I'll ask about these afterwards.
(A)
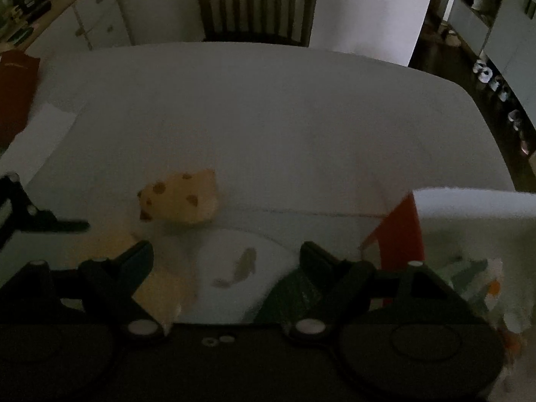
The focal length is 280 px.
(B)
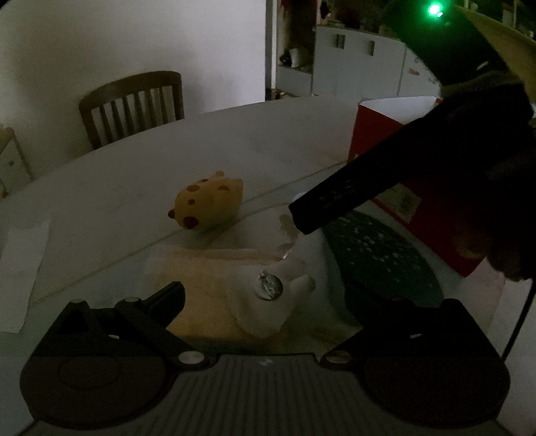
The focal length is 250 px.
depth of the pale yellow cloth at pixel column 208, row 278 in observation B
I'd say 18.6 cm.
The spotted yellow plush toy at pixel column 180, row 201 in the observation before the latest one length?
It's about 6.8 cm long.
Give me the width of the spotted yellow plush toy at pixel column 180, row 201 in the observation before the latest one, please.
Roughly 4.2 cm.
